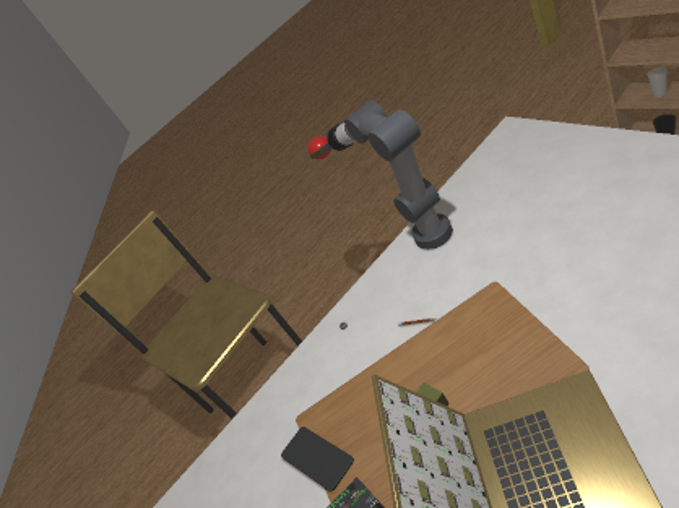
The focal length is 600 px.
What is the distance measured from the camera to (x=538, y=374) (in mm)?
1116

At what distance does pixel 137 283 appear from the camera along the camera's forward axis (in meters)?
2.298

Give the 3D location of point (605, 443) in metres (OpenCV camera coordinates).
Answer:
(0.427, 0.306, 0.964)

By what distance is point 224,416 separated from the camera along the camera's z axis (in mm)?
2587

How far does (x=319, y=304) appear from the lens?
281.6cm

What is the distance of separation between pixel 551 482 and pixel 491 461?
10.5cm

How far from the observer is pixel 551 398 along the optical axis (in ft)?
3.473

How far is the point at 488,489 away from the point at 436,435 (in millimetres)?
121

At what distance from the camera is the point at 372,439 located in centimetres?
117.9

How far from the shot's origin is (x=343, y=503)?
1.079 meters

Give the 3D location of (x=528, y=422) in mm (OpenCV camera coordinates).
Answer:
(329, 294, 1045)

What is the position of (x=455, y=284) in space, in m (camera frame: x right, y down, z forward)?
(0.263, 0.070, 1.367)

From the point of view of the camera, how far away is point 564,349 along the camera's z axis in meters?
1.127

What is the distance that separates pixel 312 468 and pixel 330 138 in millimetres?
865

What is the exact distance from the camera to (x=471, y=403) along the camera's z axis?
113.6cm
